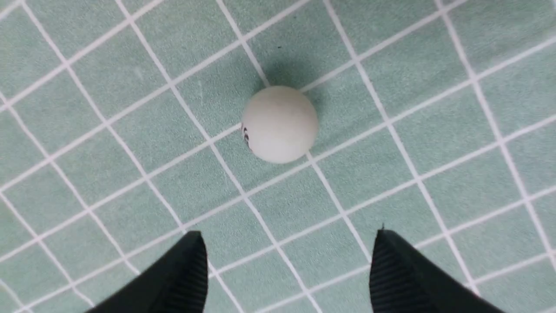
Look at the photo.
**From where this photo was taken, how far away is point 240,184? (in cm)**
24 cm

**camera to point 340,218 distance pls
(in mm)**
238 mm

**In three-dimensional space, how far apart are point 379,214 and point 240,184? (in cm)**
9 cm

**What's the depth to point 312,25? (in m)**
0.20 m

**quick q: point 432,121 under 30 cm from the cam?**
Yes

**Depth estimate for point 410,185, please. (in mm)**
227 mm

